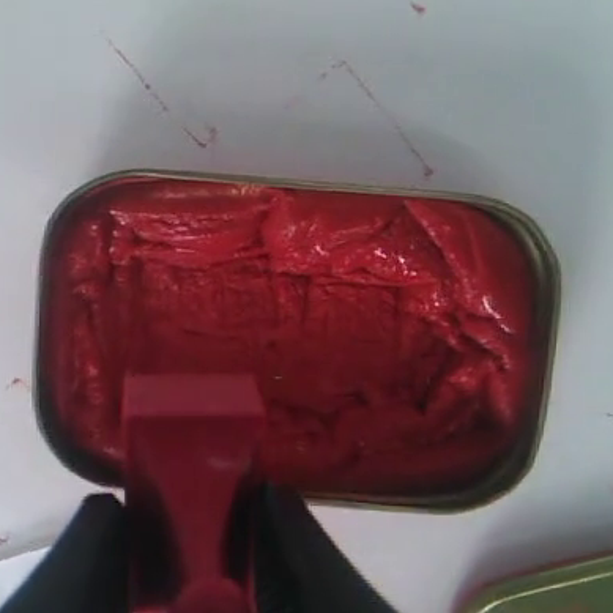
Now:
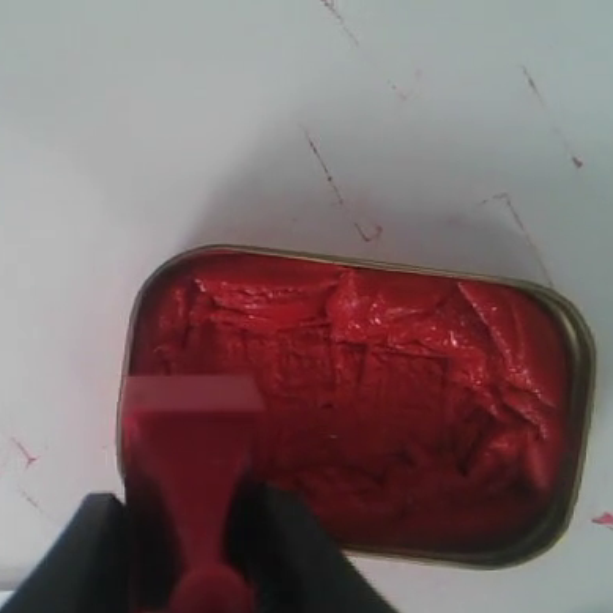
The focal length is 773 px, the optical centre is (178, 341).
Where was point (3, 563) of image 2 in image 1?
out of view
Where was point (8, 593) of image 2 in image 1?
out of view
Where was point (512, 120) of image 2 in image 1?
out of view
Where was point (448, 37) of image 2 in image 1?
out of view
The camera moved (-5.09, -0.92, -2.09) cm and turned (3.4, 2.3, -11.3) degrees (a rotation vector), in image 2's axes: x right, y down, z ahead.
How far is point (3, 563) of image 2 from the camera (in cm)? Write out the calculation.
Same point in image 1: out of view, so can't triangulate
Estimated depth ≈ 24.3 cm
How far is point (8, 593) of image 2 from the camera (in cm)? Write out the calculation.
Same point in image 1: out of view, so can't triangulate
Estimated depth ≈ 24.4 cm
